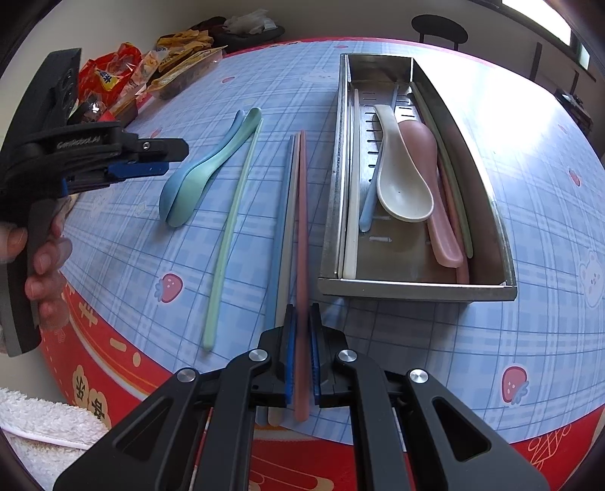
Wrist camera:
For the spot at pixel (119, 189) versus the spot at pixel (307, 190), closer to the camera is the spot at pixel (307, 190).
